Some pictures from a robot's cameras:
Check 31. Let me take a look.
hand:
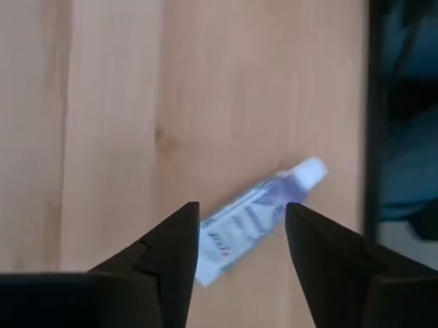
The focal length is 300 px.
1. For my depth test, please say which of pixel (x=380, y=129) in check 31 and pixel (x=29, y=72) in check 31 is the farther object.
Pixel (x=380, y=129) in check 31
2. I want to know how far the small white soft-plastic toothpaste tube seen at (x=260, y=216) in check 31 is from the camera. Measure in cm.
Approximately 17.4 cm
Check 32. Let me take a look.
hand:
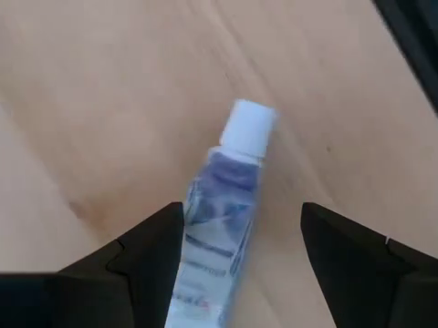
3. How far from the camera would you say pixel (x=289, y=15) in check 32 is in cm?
Approximately 11.9 cm
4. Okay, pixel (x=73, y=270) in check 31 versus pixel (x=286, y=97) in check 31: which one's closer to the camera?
Pixel (x=73, y=270) in check 31
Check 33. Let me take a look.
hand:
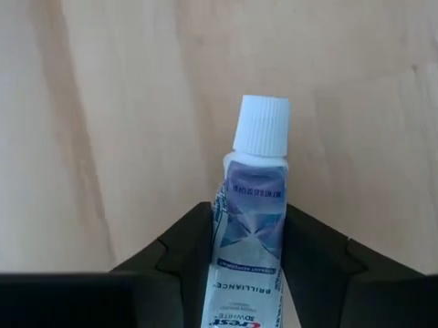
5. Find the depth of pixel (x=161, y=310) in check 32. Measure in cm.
Approximately 8.1 cm
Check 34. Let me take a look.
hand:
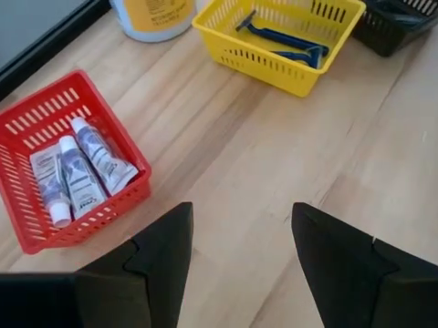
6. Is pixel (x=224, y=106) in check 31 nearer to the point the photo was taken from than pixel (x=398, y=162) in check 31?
Yes
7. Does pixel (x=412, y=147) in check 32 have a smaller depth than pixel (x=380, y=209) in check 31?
Yes
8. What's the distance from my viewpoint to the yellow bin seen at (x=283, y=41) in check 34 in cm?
Approximately 36.0 cm
